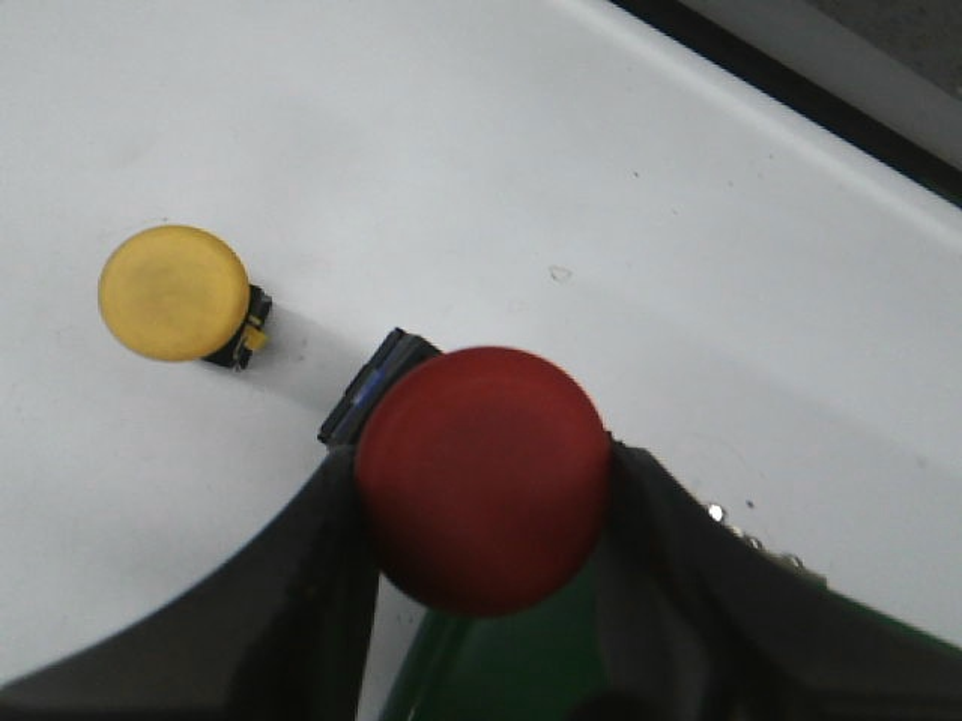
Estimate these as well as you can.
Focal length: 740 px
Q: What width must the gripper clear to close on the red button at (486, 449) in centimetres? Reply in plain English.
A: The red button at (486, 449): about 3.8 centimeters.
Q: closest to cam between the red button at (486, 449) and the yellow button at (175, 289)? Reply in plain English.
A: It's the red button.
